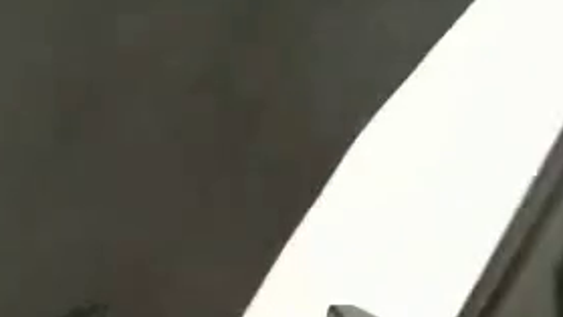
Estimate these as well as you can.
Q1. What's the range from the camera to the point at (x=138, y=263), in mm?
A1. Roughly 152 mm.

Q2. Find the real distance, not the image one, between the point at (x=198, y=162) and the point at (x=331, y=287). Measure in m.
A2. I get 0.046 m.

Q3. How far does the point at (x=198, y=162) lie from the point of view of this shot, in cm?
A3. Looks like 14.9 cm.

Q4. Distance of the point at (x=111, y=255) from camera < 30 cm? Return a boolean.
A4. True

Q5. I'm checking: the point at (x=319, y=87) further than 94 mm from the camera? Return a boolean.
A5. True

